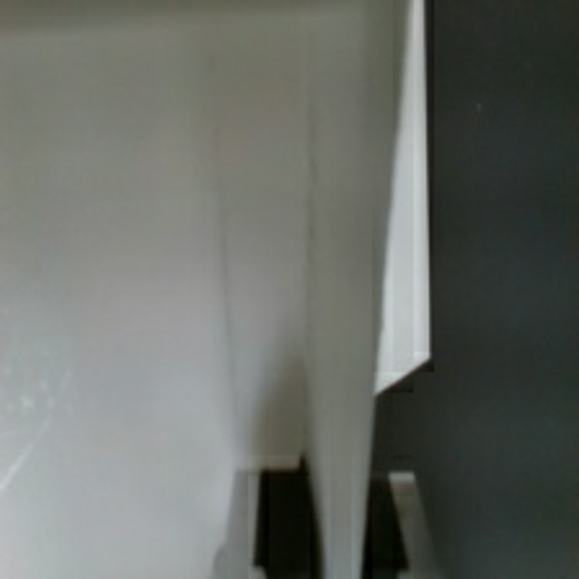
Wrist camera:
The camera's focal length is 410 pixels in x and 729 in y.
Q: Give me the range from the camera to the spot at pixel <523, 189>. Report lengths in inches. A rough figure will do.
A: roughly 8 in
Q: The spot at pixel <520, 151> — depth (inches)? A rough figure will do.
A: roughly 7 in
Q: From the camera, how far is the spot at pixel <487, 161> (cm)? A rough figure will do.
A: roughly 19 cm
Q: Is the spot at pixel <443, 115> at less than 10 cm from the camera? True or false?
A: false
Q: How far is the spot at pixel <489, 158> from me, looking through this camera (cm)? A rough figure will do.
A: roughly 19 cm
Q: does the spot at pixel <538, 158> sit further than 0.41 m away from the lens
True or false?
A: false
